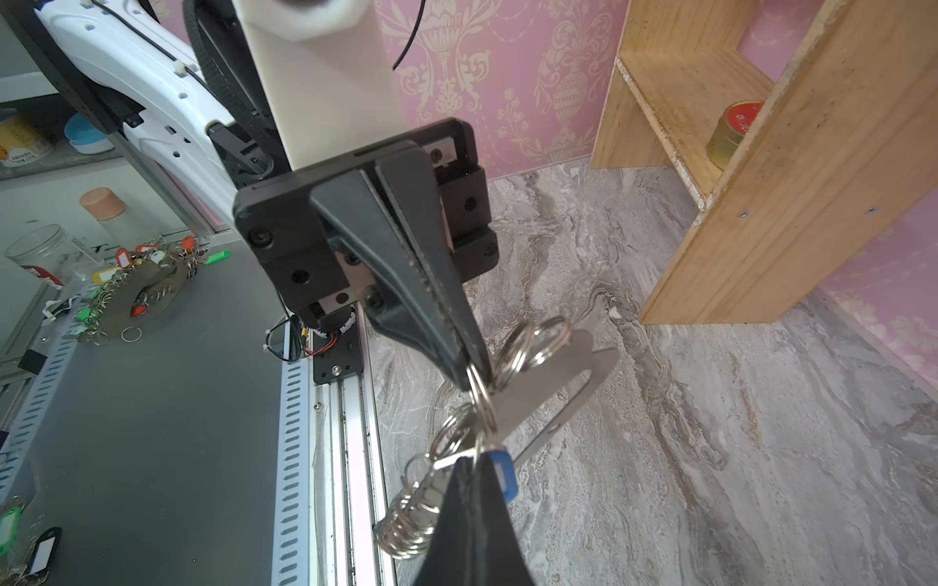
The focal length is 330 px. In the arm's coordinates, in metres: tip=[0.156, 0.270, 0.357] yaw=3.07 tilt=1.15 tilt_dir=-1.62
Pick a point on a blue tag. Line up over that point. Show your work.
Blue tag: pixel (500, 456)
Going straight down, the gripper lands at: (478, 547)
Offset right in the picture ~ 0.009 m
Offset up in the picture ~ 0.004 m
Picture right, in the arm's axes = (cos(yaw), sin(yaw)) = (cos(3.07), sin(3.07)) = (-0.997, 0.072)
Picture up, in the arm's axes = (-sin(yaw), cos(yaw)) = (-0.072, -0.997)
Move = offset right * picture right + offset up * picture up = 0.009 * (-0.997, 0.072) + 0.004 * (-0.072, -0.997) = (-0.009, -0.003) m
Goal = tip + move = (0.156, 0.270) + (-0.009, -0.003) = (0.147, 0.267) m
Distance to move = sqrt((-0.009)**2 + (-0.003)**2) = 0.009 m
Lined up already (within 0.02 m)? 0.009 < 0.02, so yes
